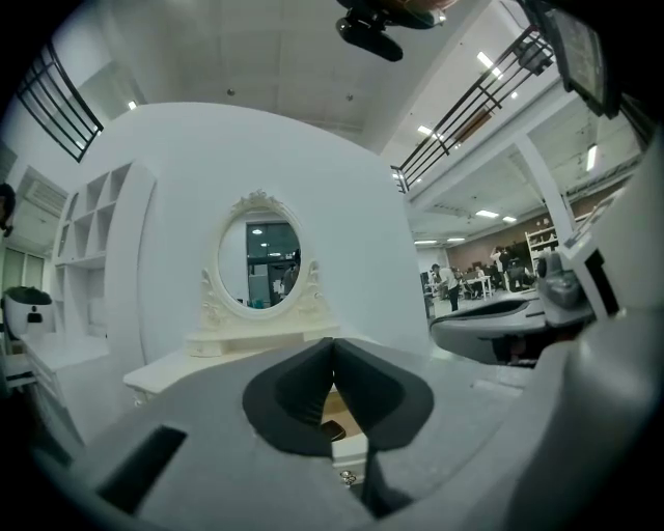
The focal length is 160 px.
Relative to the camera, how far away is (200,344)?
531 millimetres

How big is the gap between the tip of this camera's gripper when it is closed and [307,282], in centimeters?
71.9

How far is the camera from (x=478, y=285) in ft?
13.529

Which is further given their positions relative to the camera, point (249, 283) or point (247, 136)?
point (247, 136)

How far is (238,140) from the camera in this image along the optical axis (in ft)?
2.981

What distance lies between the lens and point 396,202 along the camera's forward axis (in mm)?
1130

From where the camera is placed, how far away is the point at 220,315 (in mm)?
672

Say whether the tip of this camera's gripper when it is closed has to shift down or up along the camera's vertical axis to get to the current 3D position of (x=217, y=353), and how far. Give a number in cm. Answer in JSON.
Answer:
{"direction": "down", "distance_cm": 33.7}

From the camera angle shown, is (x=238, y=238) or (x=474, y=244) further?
(x=474, y=244)

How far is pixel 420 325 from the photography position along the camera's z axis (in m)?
0.965

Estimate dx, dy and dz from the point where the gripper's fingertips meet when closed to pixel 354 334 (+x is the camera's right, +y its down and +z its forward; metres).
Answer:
(0.113, 0.338, 0.723)

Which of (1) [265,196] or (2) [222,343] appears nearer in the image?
(2) [222,343]

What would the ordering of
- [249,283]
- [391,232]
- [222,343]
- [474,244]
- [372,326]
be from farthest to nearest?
[474,244], [391,232], [372,326], [249,283], [222,343]

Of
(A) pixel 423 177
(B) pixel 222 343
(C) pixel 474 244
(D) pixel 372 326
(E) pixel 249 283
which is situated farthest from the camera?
(C) pixel 474 244

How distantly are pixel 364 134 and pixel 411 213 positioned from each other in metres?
2.778

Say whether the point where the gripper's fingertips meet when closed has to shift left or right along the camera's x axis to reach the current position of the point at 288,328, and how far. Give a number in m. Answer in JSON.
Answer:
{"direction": "left", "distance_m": 0.215}

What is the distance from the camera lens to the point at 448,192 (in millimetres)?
2522

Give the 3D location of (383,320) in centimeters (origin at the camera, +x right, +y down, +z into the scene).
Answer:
(31.0, 34.4, 90.6)

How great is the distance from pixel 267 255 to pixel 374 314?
707 millimetres

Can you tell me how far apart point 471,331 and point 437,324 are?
0.038 m

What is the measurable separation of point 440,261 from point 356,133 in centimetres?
521.2

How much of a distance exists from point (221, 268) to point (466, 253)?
24.283 ft

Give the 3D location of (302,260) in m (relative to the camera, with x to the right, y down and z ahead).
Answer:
(-0.161, -0.021, 0.828)

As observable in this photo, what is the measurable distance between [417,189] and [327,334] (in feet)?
11.573

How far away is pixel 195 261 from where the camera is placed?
2.322ft

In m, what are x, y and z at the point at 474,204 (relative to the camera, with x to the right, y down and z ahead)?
(4.098, -1.736, 3.459)

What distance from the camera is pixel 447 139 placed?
6.938ft
